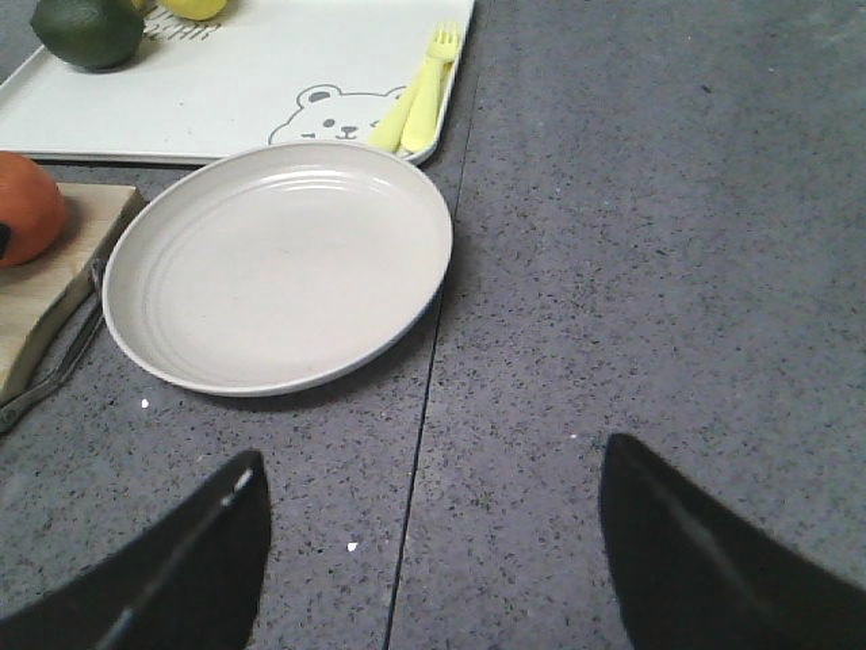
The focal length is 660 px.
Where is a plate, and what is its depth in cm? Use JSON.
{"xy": [278, 264], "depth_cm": 40.8}
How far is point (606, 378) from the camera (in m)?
0.334
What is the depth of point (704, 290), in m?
0.366
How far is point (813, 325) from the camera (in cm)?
34.4
